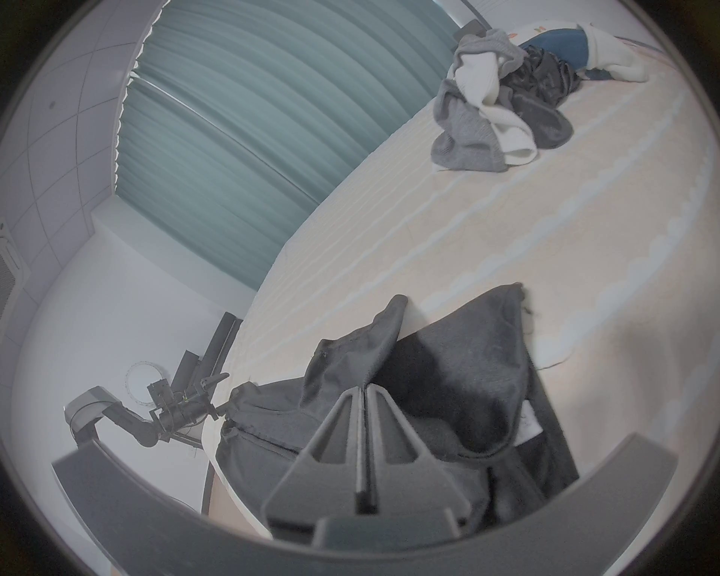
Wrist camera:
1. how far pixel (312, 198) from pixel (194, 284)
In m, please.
1.80 meters.
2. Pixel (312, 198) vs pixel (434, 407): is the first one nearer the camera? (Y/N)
N.
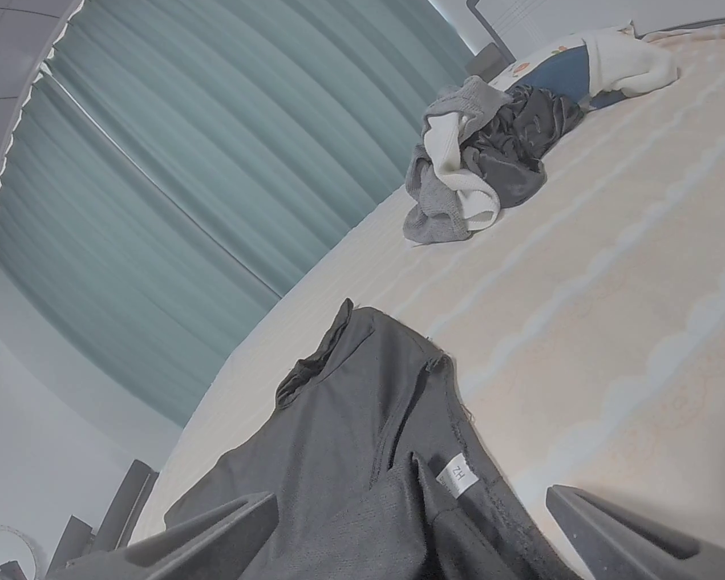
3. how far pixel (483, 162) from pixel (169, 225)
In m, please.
1.94 meters.
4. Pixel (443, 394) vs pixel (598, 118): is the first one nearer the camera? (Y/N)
Y.
